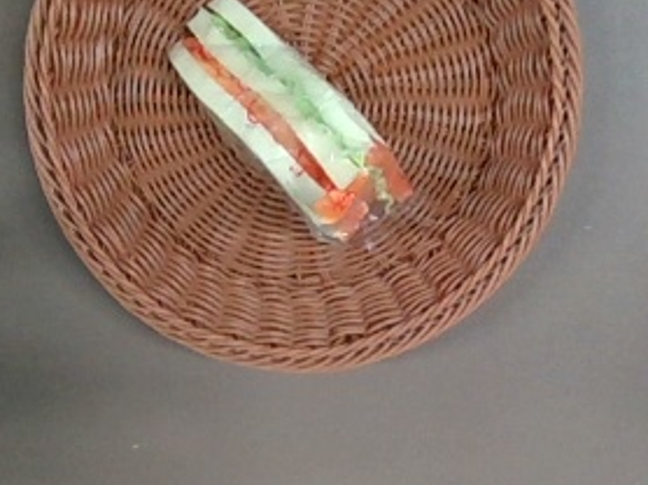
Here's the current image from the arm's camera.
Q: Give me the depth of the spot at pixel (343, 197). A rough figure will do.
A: 43 cm.
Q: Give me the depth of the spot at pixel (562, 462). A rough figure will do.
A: 59 cm.
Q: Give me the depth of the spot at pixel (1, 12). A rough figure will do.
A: 53 cm.
